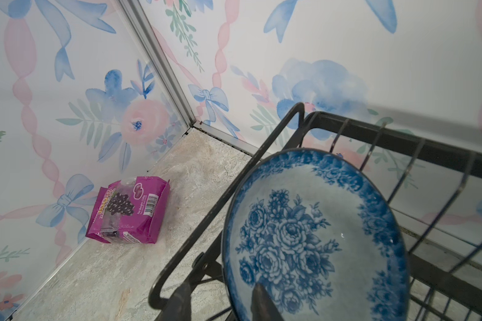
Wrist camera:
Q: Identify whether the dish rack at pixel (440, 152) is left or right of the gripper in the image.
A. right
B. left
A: A.
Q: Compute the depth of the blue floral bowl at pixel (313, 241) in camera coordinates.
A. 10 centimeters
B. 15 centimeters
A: B.
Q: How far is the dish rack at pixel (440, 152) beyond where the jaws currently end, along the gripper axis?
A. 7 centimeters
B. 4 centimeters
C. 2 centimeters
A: A.
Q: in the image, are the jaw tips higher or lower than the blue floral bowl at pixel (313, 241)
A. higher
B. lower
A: B.
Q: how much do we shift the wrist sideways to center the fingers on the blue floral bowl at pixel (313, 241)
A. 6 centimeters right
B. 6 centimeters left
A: A.
